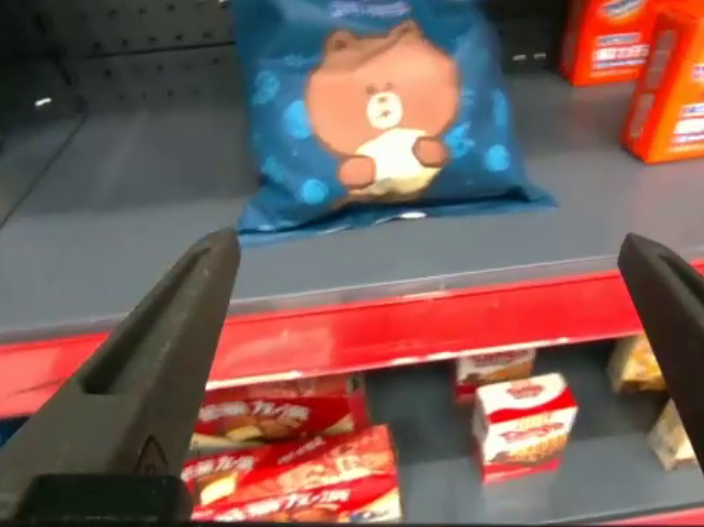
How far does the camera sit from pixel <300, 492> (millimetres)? 516 millimetres
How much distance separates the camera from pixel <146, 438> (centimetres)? 7.9 centimetres
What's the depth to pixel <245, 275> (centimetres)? 30.1 centimetres
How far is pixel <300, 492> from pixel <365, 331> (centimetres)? 31.1 centimetres
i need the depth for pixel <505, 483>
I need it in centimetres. 57.6 centimetres
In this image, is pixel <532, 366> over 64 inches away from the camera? no
